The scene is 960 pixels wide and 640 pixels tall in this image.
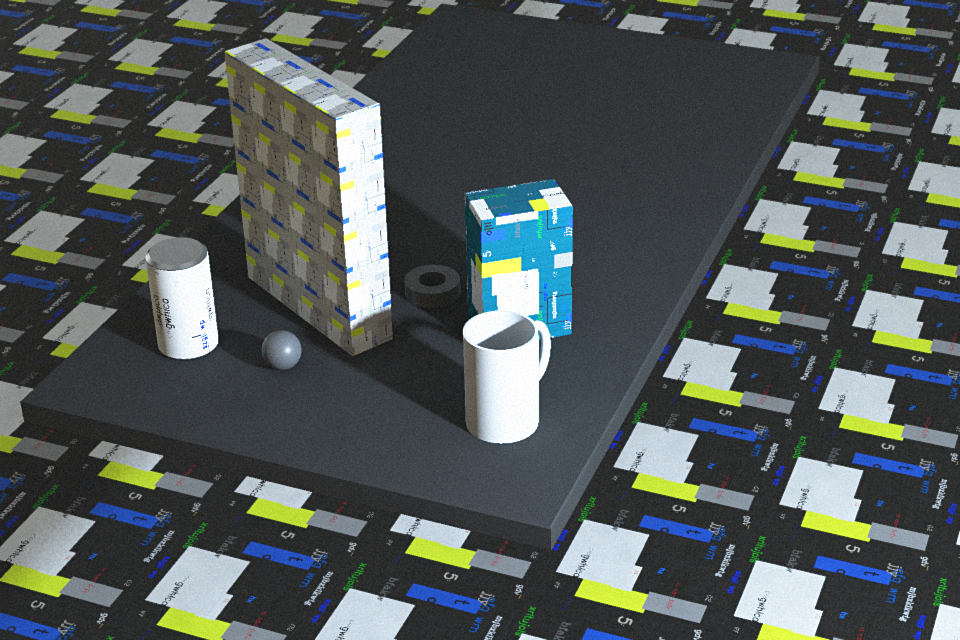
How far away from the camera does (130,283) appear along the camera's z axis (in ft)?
11.461

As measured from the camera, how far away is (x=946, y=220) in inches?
143.30

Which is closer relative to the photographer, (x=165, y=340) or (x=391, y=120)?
(x=165, y=340)

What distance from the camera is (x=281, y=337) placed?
187.3 cm

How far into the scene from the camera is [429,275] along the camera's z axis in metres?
2.027

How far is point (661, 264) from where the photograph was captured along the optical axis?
206.5 centimetres

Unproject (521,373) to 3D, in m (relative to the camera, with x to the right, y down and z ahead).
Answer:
(0.041, 0.053, 1.738)

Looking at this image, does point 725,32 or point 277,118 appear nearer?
point 277,118

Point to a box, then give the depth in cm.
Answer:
[521,253], 186.8 cm

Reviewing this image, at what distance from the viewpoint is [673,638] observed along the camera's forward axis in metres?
2.610

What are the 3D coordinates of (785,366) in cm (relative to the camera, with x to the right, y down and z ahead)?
(55.9, 8.5, 320.3)

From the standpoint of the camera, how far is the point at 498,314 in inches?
70.02

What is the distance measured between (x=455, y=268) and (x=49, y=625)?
3.312 ft

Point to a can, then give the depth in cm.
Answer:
(182, 298), 186.8 cm

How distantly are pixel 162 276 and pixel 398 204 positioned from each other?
1.408 ft

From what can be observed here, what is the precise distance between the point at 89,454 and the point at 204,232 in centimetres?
99.3

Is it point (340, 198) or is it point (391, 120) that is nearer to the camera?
point (340, 198)

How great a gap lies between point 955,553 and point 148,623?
126.0 centimetres

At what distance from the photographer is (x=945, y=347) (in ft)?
10.645
